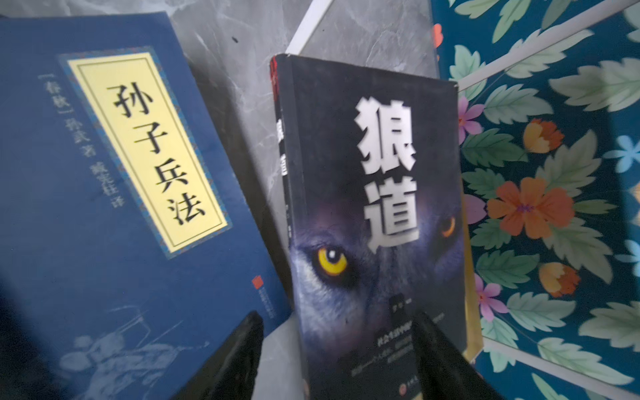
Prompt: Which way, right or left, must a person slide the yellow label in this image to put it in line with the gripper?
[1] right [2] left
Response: 1

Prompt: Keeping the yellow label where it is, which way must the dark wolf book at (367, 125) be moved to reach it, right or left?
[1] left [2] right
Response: 1

